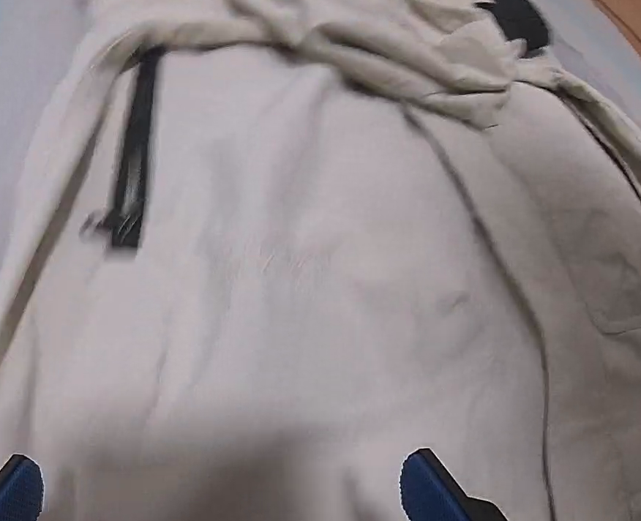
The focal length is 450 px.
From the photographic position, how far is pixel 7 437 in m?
0.114

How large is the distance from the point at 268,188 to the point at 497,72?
204 millimetres

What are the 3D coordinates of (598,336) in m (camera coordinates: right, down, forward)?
(0.163, 0.034, 0.221)

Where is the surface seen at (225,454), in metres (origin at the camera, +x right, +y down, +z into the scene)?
(-0.031, 0.065, 0.138)

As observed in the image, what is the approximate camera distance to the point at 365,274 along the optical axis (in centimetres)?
19.5

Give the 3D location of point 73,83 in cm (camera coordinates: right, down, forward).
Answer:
(-12.0, -9.9, 19.6)

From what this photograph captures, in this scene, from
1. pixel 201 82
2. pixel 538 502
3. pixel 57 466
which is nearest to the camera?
pixel 57 466

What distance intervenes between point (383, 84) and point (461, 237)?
113 millimetres

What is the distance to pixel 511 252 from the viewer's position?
0.742 ft

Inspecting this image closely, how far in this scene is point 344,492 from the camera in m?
0.144

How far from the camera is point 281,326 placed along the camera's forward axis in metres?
0.168

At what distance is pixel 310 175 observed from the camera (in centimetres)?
22.0

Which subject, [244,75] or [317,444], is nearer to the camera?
[317,444]

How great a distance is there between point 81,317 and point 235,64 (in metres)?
0.188

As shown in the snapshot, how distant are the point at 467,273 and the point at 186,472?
155 millimetres

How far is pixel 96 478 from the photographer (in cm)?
12.0

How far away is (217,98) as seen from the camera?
9.37 inches

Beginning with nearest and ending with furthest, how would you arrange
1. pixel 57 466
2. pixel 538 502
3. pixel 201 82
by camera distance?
pixel 57 466, pixel 538 502, pixel 201 82

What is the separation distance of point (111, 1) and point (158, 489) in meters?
0.298

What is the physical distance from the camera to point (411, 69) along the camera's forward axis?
26.8cm

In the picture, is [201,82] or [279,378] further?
[201,82]

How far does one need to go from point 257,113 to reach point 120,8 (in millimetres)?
129

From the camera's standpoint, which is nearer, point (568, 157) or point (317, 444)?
point (317, 444)
